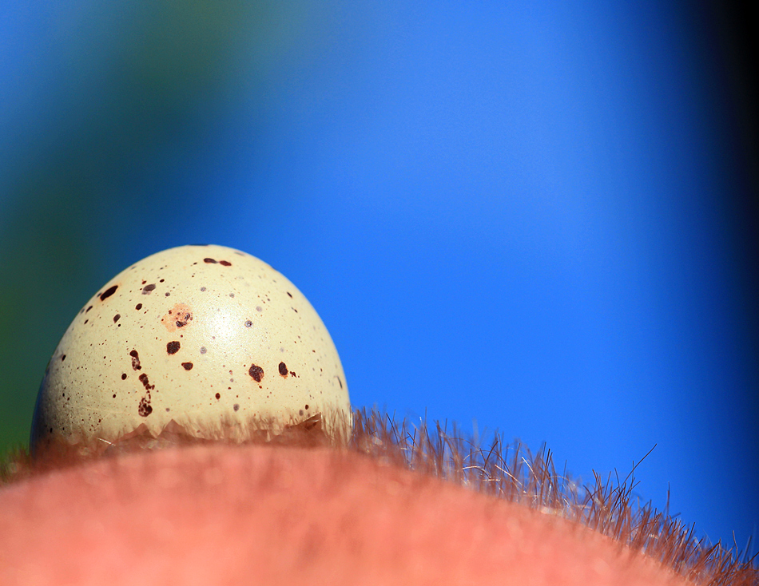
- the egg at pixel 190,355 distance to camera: 60mm.
